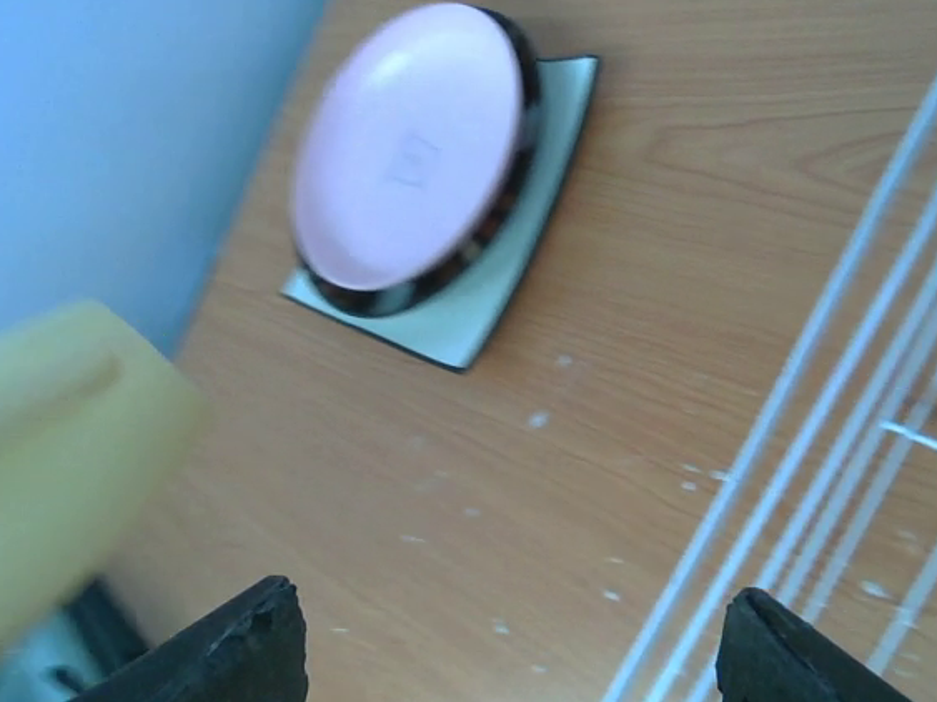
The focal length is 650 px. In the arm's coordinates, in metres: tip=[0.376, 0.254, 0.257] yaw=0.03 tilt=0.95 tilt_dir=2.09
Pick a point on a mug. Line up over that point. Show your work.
Mug: pixel (60, 458)
Spot straight below the gripper: (829, 601)
Offset right in the picture: about -0.164 m
Offset up in the picture: about 0.042 m
Picture right, in the arm's axes = (cos(yaw), sin(yaw)) = (cos(0.03), sin(0.03)) = (1.000, 0.030)
Picture up, in the arm's axes = (-sin(yaw), cos(yaw)) = (-0.030, 1.000)
Move = offset right * picture right + offset up * picture up = -0.164 * (1.000, 0.030) + 0.042 * (-0.030, 1.000) = (-0.165, 0.037) m
Target = tip + move = (0.376, 0.254) + (-0.165, 0.037) = (0.211, 0.291) m
Length of the move = sqrt((-0.165)^2 + 0.037^2) = 0.169 m
Already lined up (within 0.02 m)? 0.169 >= 0.02, so no
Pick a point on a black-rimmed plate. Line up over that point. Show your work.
Black-rimmed plate: pixel (378, 296)
Spot straight below the gripper: (829, 601)
Offset right in the picture: about -0.235 m
Offset up in the picture: about 0.192 m
Picture right, in the arm's axes = (cos(yaw), sin(yaw)) = (cos(0.03), sin(0.03)) = (1.000, 0.030)
Picture up, in the arm's axes = (-sin(yaw), cos(yaw)) = (-0.030, 1.000)
Move = offset right * picture right + offset up * picture up = -0.235 * (1.000, 0.030) + 0.192 * (-0.030, 1.000) = (-0.241, 0.185) m
Target = tip + move = (0.376, 0.254) + (-0.241, 0.185) = (0.135, 0.439) m
Length of the move = sqrt((-0.241)^2 + 0.185^2) = 0.304 m
Already lined up (within 0.02 m)? 0.304 >= 0.02, so no
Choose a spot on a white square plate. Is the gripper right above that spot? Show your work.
White square plate: pixel (478, 316)
Spot straight below the gripper: (829, 601)
Offset right in the picture: about -0.172 m
Offset up in the picture: about 0.170 m
Picture right, in the arm's axes = (cos(yaw), sin(yaw)) = (cos(0.03), sin(0.03)) = (1.000, 0.030)
Picture up, in the arm's axes = (-sin(yaw), cos(yaw)) = (-0.030, 1.000)
Move = offset right * picture right + offset up * picture up = -0.172 * (1.000, 0.030) + 0.170 * (-0.030, 1.000) = (-0.177, 0.165) m
Target = tip + move = (0.376, 0.254) + (-0.177, 0.165) = (0.199, 0.419) m
Length of the move = sqrt((-0.177)^2 + 0.165^2) = 0.242 m
Lined up (within 0.02 m)? 0.242 >= 0.02, so no
